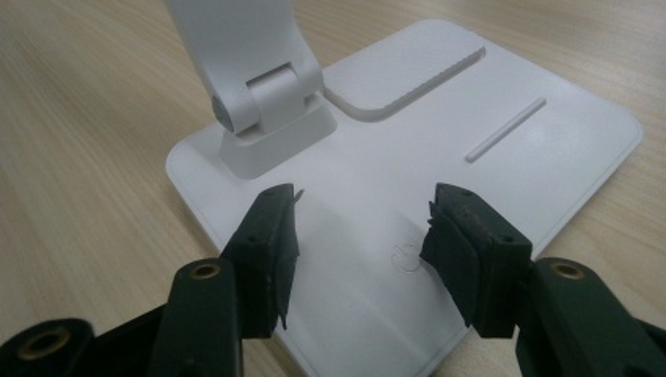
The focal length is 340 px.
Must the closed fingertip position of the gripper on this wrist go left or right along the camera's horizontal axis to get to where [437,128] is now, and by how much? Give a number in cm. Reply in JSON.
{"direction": "right", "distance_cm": 3.5}

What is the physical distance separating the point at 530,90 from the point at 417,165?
0.240ft

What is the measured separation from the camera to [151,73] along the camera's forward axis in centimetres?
20.3

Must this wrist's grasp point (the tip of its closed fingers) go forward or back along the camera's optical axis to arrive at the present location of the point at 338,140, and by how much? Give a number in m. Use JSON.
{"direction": "forward", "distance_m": 0.026}

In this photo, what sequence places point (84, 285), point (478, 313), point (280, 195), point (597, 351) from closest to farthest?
point (597, 351) < point (478, 313) < point (280, 195) < point (84, 285)

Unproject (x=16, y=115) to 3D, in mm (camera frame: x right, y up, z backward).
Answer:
(-169, 39, -182)

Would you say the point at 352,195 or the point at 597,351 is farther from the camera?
the point at 352,195

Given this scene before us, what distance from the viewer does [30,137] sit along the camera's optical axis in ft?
0.56

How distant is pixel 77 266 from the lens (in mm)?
126

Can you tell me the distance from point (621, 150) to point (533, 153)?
3.6 cm

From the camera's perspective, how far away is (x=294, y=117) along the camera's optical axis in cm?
12.7

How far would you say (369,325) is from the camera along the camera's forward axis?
0.317ft

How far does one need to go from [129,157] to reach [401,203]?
12.7 cm

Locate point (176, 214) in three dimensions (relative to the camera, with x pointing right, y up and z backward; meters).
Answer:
(-0.063, -0.011, -0.138)

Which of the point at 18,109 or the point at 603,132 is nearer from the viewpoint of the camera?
the point at 603,132

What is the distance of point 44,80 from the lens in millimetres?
201

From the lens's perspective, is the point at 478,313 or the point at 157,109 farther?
the point at 157,109

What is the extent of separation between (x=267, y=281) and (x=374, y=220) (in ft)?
0.18

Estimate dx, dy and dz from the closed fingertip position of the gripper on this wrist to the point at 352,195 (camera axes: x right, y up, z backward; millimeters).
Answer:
(-2, 4, -10)

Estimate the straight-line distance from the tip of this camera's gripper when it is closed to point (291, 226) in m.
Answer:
0.03

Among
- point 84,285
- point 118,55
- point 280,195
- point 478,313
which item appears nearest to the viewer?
point 478,313

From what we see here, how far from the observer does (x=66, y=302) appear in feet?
0.38

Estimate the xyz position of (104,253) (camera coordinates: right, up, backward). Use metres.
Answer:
(-0.086, -0.025, -0.128)

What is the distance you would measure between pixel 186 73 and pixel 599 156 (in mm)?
210

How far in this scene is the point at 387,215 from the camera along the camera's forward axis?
118mm

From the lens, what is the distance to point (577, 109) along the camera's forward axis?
148 mm

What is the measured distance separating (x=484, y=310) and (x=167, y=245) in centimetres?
11.2
